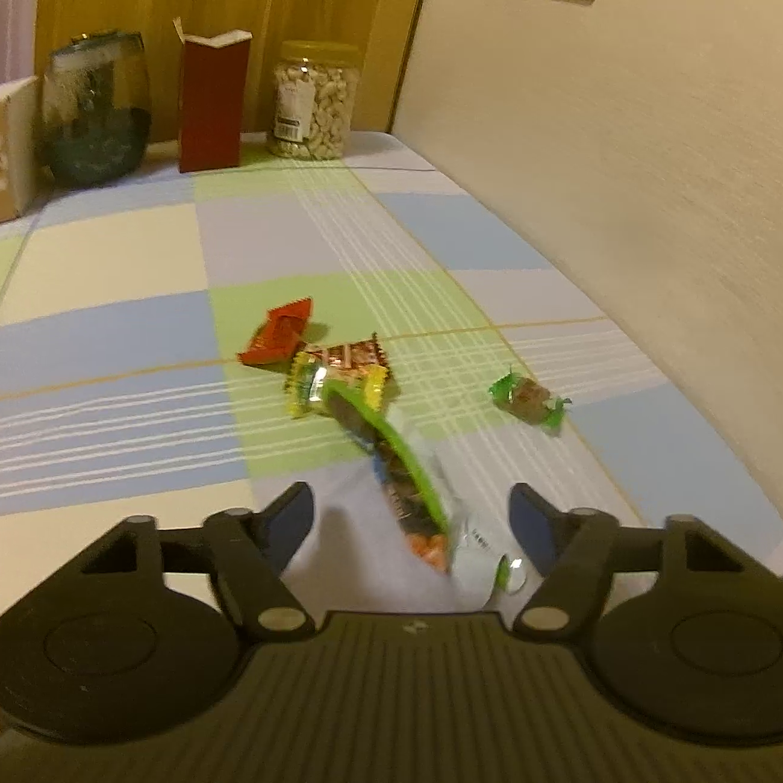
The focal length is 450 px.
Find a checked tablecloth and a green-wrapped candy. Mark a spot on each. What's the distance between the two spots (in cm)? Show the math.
Checked tablecloth: pixel (113, 362), depth: about 21.2 cm
Green-wrapped candy: pixel (527, 398), depth: about 24.0 cm
Offset in the image plane: about 23.1 cm
Depth offset = 24.0 - 21.2 = 2.8 cm
Total distance = sqrt(offset in the image plane^2 + depth offset^2) = sqrt(23.1^2 + 2.8^2) = 23.3 cm
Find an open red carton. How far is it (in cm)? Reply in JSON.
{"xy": [212, 103], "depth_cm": 35.4}
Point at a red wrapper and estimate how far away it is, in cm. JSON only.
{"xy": [279, 335], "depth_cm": 23.0}
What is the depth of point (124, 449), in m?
0.178
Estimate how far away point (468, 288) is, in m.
0.330
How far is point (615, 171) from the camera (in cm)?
31.4
